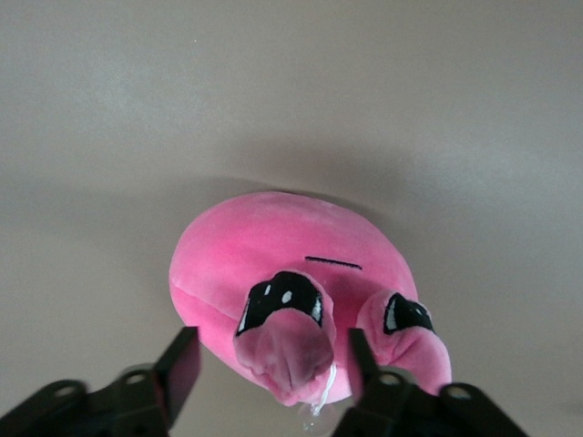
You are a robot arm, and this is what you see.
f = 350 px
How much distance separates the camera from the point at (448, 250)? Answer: Approx. 13.6 in.
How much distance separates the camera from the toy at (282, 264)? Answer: Approx. 7.6 in.
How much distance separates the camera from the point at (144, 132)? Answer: Approx. 11.5 in.
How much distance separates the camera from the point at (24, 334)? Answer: Approx. 12.9 in.
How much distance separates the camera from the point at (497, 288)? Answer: Approx. 14.2 in.
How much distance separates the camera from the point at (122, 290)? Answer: Approx. 12.8 in.
